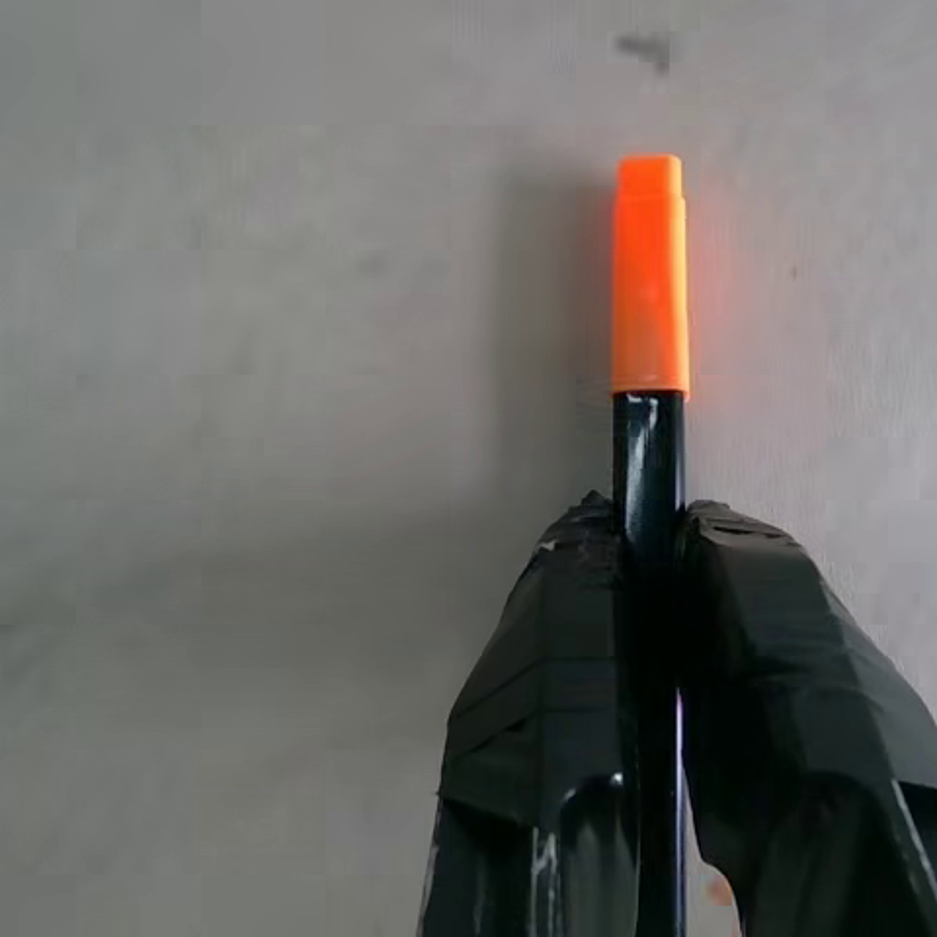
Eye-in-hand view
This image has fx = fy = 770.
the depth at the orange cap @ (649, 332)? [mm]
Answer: 102 mm, roughly.
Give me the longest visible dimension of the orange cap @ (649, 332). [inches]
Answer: Roughly 1.3 in.
